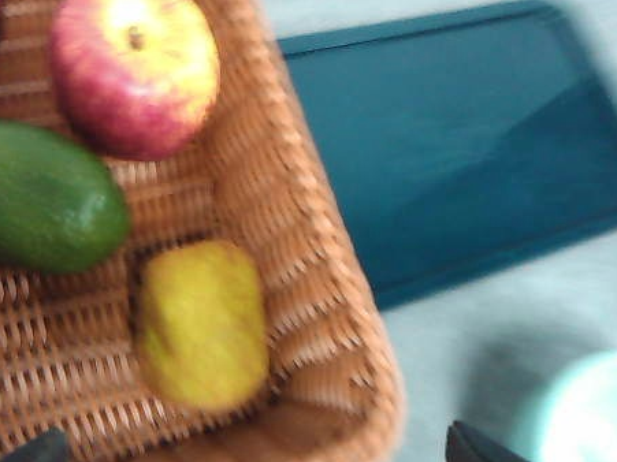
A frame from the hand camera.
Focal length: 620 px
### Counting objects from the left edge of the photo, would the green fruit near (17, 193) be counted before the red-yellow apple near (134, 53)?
yes

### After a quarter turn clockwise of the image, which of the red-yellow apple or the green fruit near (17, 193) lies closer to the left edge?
the green fruit

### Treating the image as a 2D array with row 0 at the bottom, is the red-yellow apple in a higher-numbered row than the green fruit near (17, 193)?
yes

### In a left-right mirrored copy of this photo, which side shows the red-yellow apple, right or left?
right

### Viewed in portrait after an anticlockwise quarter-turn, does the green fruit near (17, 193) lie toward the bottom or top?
bottom

